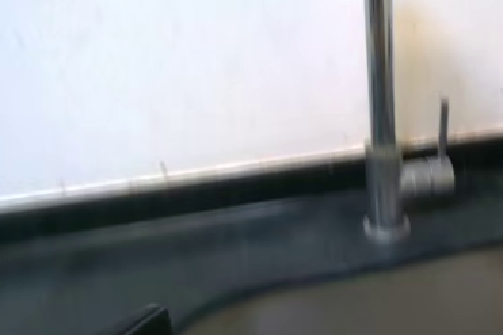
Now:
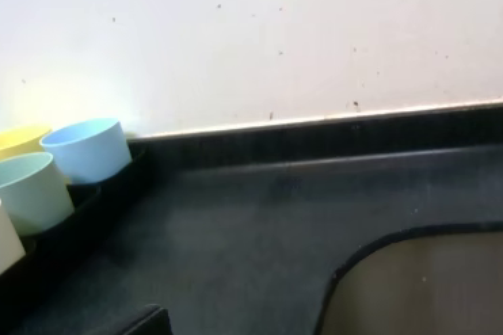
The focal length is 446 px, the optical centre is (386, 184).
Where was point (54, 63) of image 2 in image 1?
out of view
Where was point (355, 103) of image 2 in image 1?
[162, 164]
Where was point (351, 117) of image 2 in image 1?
[160, 182]
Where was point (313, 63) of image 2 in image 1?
[113, 128]
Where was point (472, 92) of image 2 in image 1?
[283, 151]
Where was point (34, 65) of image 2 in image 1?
out of view
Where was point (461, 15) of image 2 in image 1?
[266, 83]
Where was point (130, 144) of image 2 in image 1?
out of view
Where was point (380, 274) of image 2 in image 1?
out of view
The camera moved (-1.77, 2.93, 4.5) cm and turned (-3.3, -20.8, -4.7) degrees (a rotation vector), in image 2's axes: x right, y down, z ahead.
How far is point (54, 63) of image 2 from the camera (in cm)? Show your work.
Match in image 1: out of view, so can't triangulate
Estimated depth ≈ 51.7 cm
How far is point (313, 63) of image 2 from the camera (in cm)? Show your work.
Match in image 1: (113, 128)
Lens distortion: small
Corrected for the turn = (113, 128) rotated by (3.3, 20.8, 4.7) degrees = (306, 97)
Shift in y = 97 - 63 = 34 px
Pixels from centre = 97 - 184 = -87 px
Depth = (focal length × move down - pixels from centre × move ahead) / shift = (446 × 2.93 - (-87) × 4.5) / 34 = (1306.78 - (-391.5)) / 34 = 1698.28 / 34 = 49.9 cm
